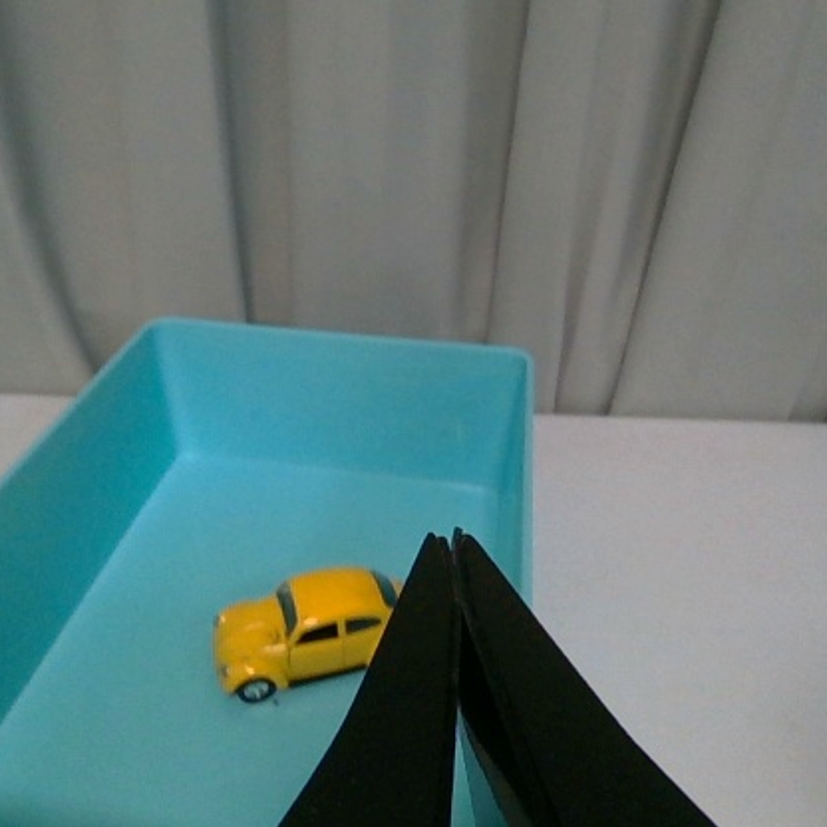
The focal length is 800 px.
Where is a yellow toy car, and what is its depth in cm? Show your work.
Pixel: (317, 629)
Edges: (291, 577), (324, 675)
Size in pixels = √((324 - 291)² + (675 - 577)²) = 103 px
Real size ≈ 4.8 cm
Depth = focal length × real size / size in pixels = 800 × 4.8 / 103 = 37.3 cm
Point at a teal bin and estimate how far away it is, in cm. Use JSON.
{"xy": [30, 690], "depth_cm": 37.9}
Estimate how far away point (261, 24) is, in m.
0.448
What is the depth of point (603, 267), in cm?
51.4
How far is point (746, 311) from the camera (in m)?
0.524
